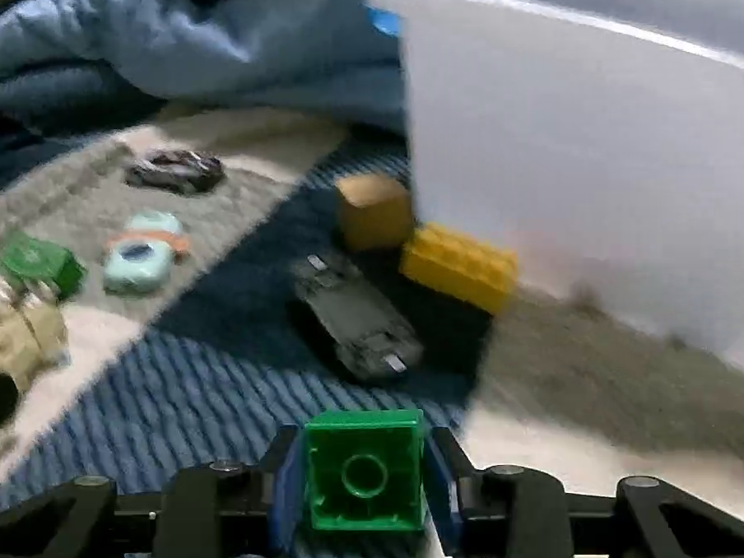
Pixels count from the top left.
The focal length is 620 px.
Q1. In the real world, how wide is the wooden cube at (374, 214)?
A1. about 4 centimetres

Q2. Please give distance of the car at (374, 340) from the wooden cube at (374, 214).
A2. about 8 centimetres

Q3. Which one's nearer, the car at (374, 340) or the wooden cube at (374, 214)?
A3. the car

